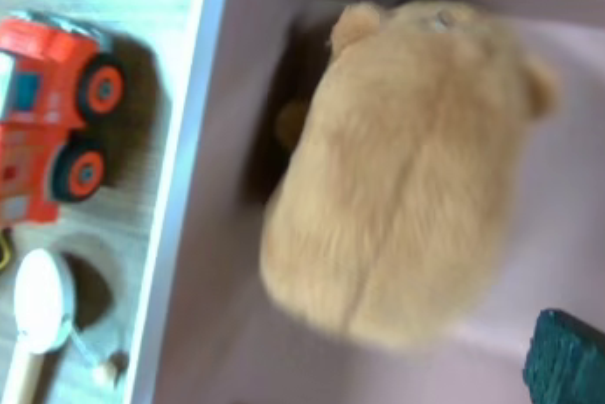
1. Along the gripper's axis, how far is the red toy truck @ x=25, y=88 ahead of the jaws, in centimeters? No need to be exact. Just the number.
16
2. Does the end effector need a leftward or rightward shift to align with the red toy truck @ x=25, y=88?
left
